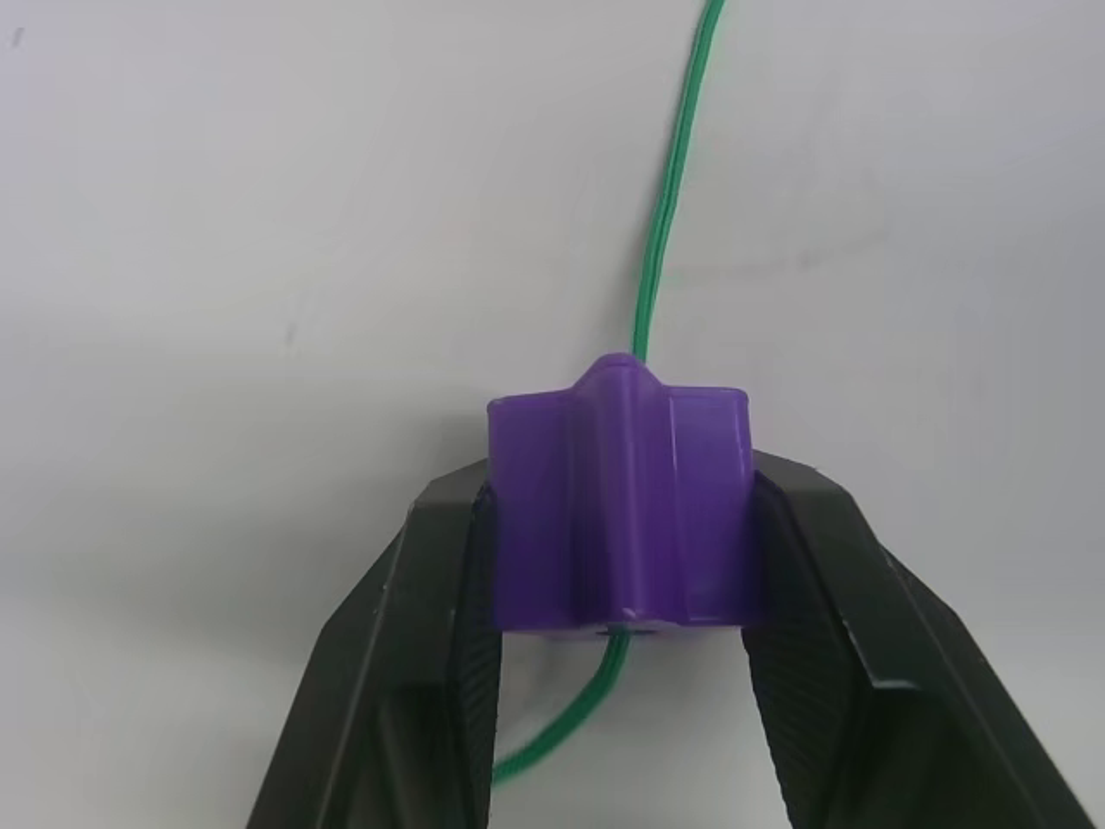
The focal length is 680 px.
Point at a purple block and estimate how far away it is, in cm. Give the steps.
Pixel: (618, 470)
Edge pixels: (617, 354), (629, 627)
Size in the image = √((629 − 617)² + (627 − 354)²) = 273 px
Real size ≈ 3.0 cm
Distance = focal length × real size ÷ size in the image = 680 × 3.0 ÷ 273 = 7.5 cm
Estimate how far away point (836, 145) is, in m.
0.12
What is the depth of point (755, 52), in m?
0.13
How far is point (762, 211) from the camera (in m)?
0.12
